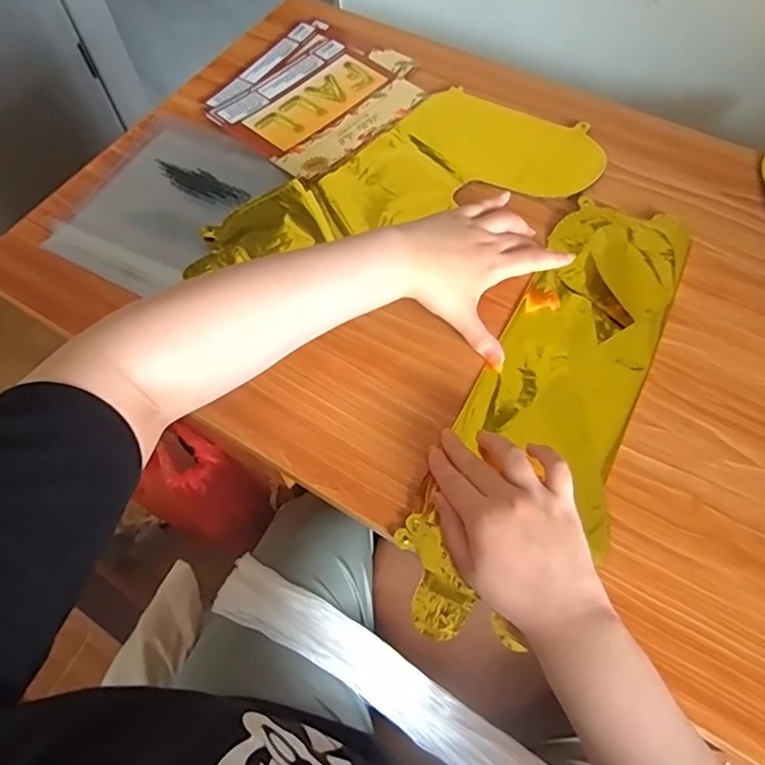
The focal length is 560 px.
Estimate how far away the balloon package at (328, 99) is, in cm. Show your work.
Edges: (275, 165), (407, 55)
Actual span ≈ 20.1 cm
Span in the image = sqrt((407 - 275)^2 + (165 - 55)^2) = 172 px
Depth = focal length * actual span / span in the image = 560 * 20.1 / 172 = 65.4 cm
